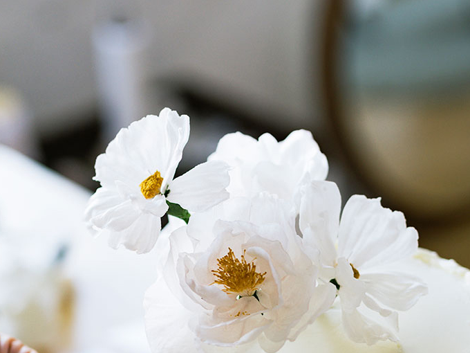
Determine whether the white cosmos flower located at [234, 285] is narrower than 10 centimeters. Answer yes or no. yes
